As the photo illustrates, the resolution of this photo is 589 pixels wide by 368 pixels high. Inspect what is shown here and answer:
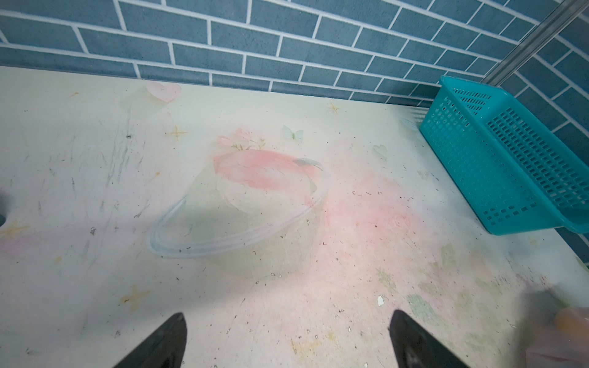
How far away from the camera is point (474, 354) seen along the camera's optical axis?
0.278m

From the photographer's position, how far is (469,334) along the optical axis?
291 mm

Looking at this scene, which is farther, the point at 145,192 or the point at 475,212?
the point at 475,212

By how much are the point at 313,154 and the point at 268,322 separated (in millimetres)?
261

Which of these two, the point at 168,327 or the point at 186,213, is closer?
the point at 168,327

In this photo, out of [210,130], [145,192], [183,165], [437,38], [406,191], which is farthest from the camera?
[437,38]

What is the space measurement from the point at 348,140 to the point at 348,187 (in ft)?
0.380

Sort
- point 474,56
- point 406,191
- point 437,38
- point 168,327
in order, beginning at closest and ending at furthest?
point 168,327, point 406,191, point 437,38, point 474,56

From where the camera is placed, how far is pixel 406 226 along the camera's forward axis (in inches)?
14.01

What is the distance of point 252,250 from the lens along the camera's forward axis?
0.263 metres

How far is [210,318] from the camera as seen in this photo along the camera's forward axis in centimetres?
21.7

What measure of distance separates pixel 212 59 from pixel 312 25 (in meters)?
0.192

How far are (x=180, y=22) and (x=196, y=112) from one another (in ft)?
0.412

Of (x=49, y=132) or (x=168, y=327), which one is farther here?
(x=49, y=132)

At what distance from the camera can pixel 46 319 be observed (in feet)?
0.600

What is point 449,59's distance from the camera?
513 mm

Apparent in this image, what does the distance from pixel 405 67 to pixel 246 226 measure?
1.728ft

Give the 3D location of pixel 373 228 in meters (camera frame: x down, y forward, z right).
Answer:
(0.043, 0.333, 0.139)

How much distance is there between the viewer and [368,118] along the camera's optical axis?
488 millimetres

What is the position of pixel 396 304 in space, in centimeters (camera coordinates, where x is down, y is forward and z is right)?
(13.2, 28.1, 15.0)

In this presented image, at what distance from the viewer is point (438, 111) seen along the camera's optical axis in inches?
18.29

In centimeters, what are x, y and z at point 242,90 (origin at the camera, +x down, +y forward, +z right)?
(-20.4, 40.8, -8.8)

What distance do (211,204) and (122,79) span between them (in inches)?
10.22
